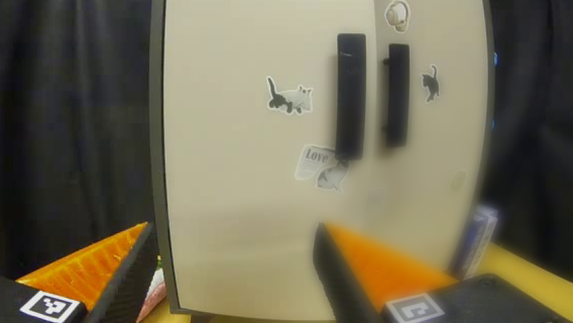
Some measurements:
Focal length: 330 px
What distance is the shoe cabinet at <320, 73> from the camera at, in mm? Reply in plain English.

Somewhere near 332 mm.

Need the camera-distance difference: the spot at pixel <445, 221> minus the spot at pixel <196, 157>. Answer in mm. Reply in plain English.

Roughly 136 mm.

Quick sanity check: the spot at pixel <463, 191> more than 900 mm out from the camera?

no

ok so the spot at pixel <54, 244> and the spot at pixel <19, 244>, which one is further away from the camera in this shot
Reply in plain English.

That would be the spot at pixel <54, 244>.

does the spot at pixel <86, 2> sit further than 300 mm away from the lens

yes

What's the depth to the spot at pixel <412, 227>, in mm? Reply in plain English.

It's 482 mm away.

